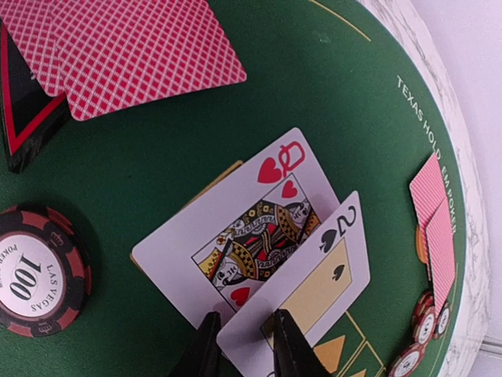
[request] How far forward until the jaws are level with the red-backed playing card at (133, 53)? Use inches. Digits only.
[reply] 1
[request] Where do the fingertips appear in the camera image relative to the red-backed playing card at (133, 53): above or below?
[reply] below
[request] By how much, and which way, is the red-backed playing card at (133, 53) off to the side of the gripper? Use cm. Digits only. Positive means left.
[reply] +4
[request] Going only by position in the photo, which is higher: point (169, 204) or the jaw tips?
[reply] point (169, 204)
